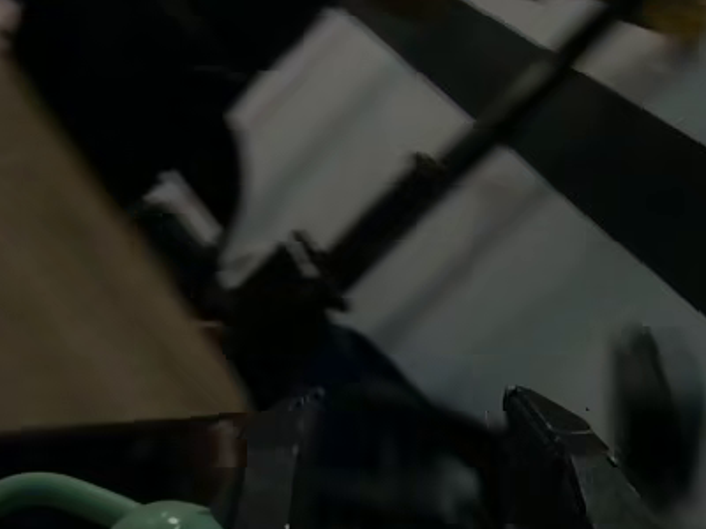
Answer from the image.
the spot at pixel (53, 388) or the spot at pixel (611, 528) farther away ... The spot at pixel (53, 388)
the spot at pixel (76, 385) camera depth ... 13.6 in
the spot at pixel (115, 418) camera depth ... 13.6 in
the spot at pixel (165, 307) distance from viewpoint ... 19.3 in
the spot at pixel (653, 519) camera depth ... 3.0 in
